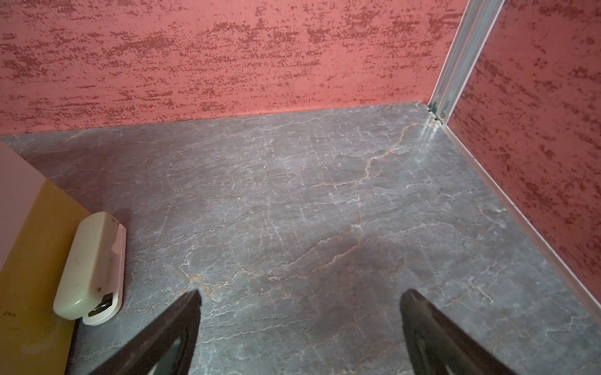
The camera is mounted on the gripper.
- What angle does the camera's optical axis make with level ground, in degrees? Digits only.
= 48
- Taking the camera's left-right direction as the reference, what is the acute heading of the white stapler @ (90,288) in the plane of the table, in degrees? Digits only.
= 65
